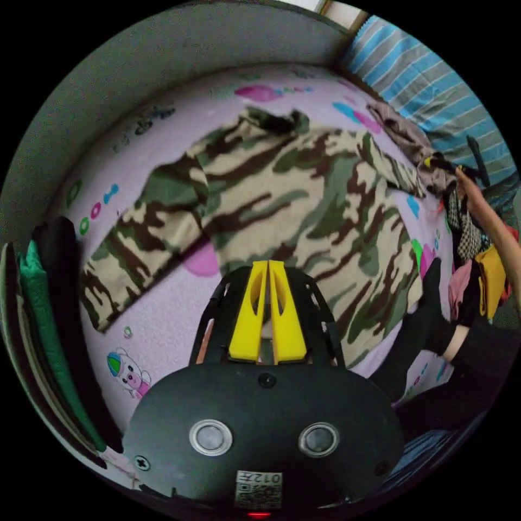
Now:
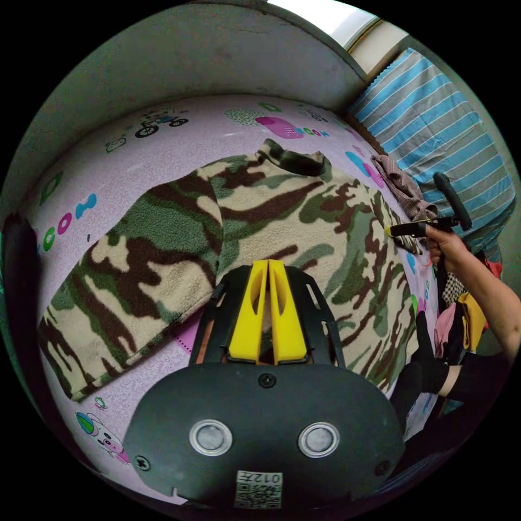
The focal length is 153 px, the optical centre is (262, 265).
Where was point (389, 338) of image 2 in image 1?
[381, 280]
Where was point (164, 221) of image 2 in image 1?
[167, 191]
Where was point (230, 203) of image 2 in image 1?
[212, 169]
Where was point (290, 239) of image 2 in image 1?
[264, 188]
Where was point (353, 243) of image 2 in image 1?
[332, 186]
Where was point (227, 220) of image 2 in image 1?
[211, 182]
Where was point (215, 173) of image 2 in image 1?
[199, 151]
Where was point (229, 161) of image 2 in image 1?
[208, 138]
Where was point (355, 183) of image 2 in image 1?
[338, 132]
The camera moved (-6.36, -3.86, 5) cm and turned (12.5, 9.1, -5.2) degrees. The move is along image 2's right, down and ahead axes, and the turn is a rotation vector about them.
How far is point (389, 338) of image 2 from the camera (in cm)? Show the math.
In image 1: (381, 280)
Lens distortion: too large to triangulate
Depth: about 22.0 cm
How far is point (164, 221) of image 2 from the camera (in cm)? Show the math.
In image 1: (167, 191)
Lens distortion: too large to triangulate
Depth: about 14.2 cm
